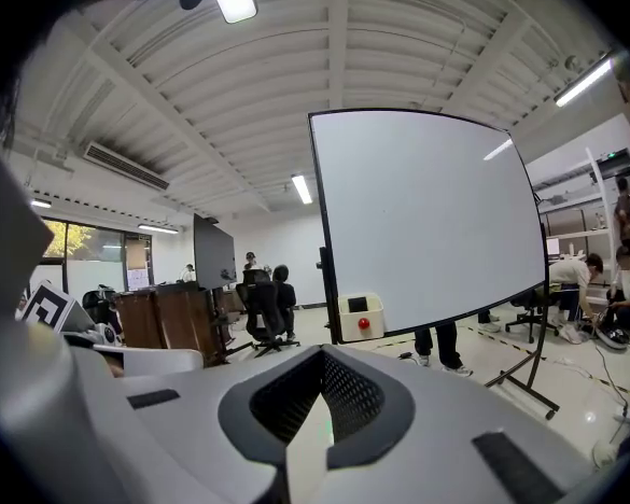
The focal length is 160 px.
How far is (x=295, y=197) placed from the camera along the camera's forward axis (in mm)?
3919

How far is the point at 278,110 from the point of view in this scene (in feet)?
5.24

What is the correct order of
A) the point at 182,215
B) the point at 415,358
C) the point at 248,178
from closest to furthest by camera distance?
the point at 415,358
the point at 248,178
the point at 182,215

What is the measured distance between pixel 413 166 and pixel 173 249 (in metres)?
5.19

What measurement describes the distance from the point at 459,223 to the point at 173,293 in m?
2.17

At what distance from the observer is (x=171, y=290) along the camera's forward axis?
1288 mm

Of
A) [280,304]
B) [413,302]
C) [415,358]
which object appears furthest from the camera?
[280,304]

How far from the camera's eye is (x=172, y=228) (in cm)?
357.8

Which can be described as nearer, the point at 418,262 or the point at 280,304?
the point at 418,262

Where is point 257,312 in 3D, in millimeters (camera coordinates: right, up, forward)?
(-675, -710, 1789)

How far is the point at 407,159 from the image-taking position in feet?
1.69

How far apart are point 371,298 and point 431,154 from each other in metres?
0.61

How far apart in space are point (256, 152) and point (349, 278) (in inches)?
101.22

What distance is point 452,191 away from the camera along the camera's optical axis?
0.49 m

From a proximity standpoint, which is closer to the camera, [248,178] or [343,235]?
[343,235]

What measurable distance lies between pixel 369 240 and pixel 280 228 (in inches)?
146.41

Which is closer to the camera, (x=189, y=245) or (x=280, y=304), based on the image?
(x=280, y=304)

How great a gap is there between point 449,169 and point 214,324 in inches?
91.95

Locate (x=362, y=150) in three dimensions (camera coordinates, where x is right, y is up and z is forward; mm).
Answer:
(172, 380, 535)

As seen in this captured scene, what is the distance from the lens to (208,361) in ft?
4.84

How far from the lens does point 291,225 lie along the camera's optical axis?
4059 mm

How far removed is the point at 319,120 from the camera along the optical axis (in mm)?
565

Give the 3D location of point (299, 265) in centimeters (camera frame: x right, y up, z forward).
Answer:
(-37.1, -33.0, 396.6)
